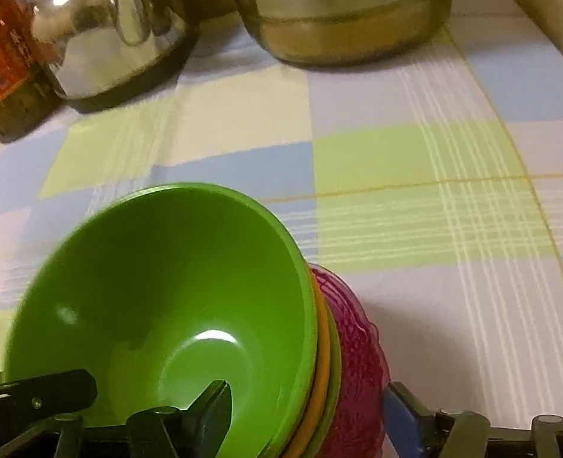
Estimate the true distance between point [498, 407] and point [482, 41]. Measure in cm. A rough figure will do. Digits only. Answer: 41
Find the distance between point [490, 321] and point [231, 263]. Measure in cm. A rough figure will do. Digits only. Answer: 17
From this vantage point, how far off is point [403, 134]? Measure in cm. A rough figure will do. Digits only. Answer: 38
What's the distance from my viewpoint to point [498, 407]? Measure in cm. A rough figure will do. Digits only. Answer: 23
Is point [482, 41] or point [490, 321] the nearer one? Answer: point [490, 321]
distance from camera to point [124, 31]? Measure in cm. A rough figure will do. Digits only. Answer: 48
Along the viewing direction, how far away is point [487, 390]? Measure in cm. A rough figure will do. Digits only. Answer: 23
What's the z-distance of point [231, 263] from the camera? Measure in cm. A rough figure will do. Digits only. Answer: 21
